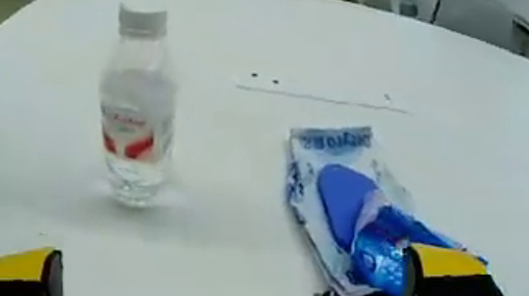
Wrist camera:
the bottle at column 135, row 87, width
About 0.051 metres across.

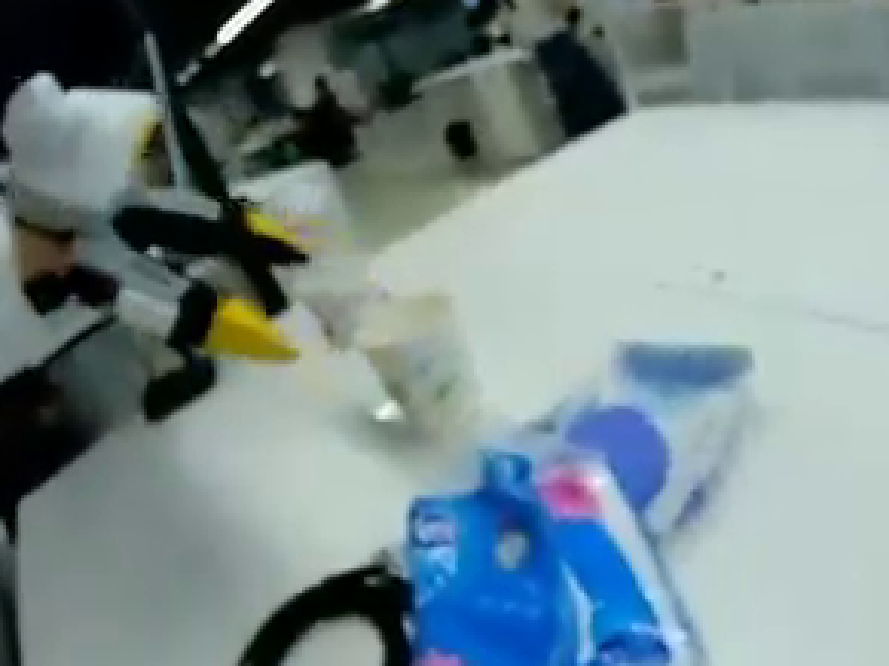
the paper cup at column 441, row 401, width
About 0.055 metres across.

